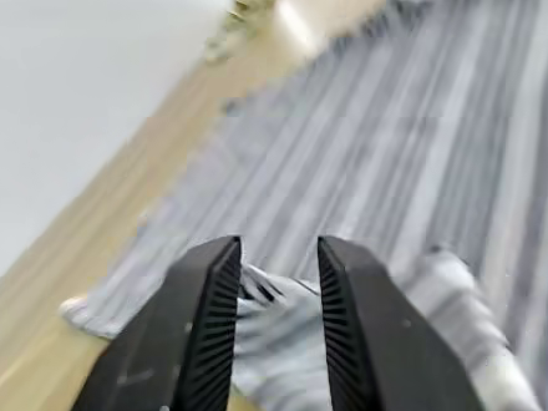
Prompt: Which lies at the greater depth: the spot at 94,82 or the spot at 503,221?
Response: The spot at 94,82, I'd say.

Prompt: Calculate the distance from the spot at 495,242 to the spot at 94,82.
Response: Approximately 29.2 inches.

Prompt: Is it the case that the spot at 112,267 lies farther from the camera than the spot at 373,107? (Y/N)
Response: Y.

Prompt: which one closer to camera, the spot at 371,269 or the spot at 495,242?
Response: Pretty sure it's the spot at 371,269.

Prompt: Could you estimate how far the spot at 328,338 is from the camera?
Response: About 3.4 inches from the camera.

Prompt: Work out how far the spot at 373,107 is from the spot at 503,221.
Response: ~5.6 inches

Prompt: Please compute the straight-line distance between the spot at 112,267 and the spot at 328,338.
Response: They're about 14.1 inches apart.

